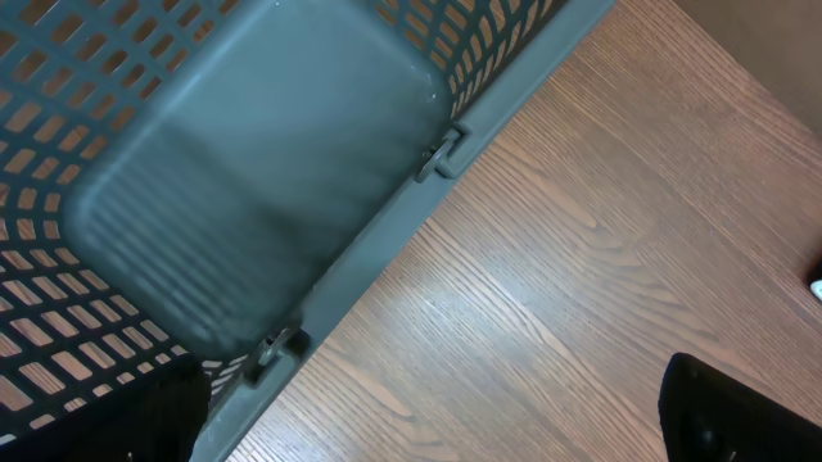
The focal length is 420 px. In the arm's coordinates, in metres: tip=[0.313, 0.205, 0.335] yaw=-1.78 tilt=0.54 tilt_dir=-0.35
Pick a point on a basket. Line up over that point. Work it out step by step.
Basket: at (226, 126)
Spot straight below the gripper: (384, 288)
Gap right in the picture ~ -0.167 m
Gap up in the picture ~ 0.166 m
Picture right, in the arm's axes = (cos(yaw), sin(yaw)) = (cos(-1.78), sin(-1.78)) = (-0.208, -0.978)
Picture up, in the arm's axes = (-sin(yaw), cos(yaw)) = (0.978, -0.208)
Move = gap right * picture right + gap up * picture up = -0.167 * (-0.208, -0.978) + 0.166 * (0.978, -0.208) = (0.197, 0.129) m
Target = tip + move = (0.313, 0.205) + (0.197, 0.129) = (0.510, 0.334) m
Distance to move = sqrt(0.197**2 + 0.129**2) = 0.235 m
Already lined up (within 0.02 m)? 0.235 >= 0.02, so no
